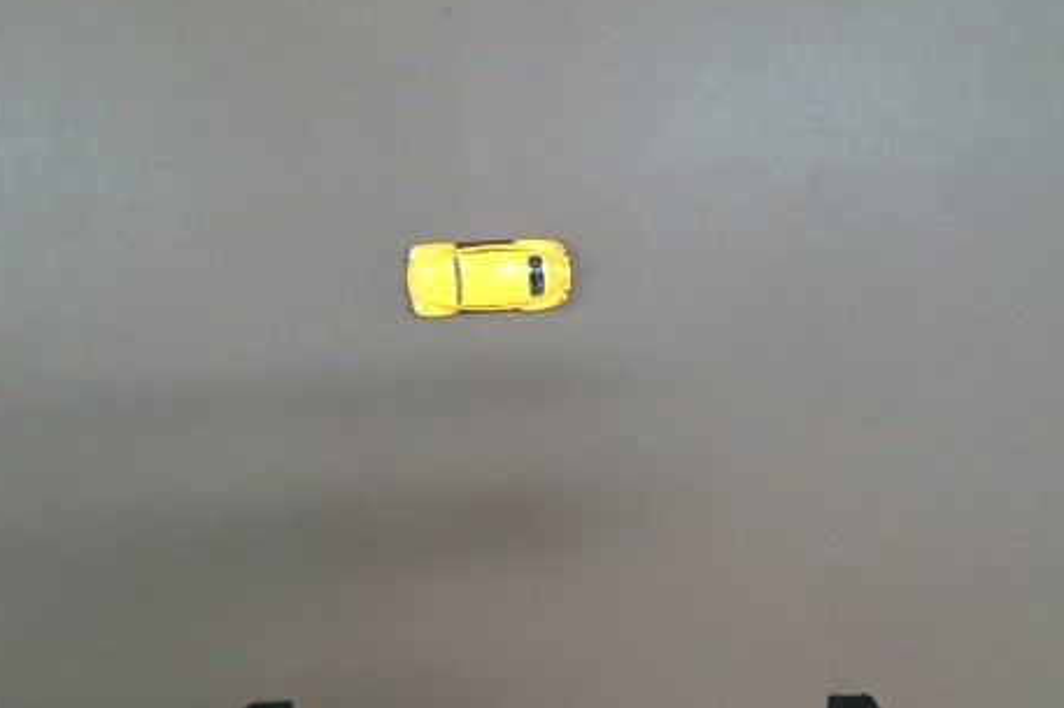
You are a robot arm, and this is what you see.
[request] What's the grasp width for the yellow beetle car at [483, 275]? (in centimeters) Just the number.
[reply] 4.4
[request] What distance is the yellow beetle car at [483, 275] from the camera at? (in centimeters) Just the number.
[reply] 56.1
